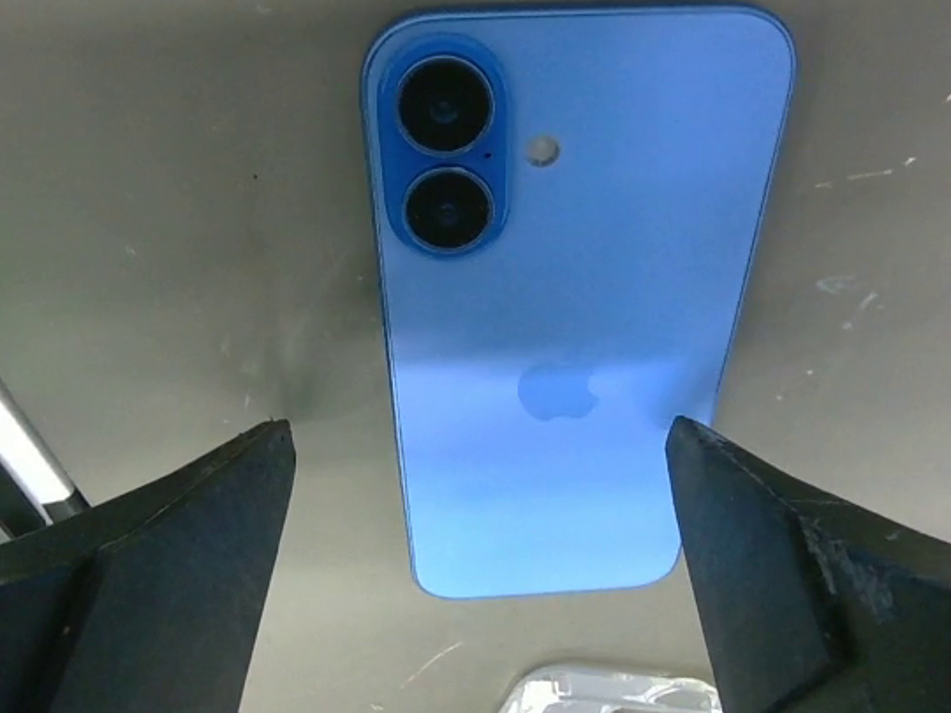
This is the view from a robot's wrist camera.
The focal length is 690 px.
distance from camera to the blue phone located at column 573, row 159? No need to be exact.
Approximately 12 centimeters.
Can I get the width of the blue phone located at column 573, row 159? No need to be exact.
7 centimeters wide.
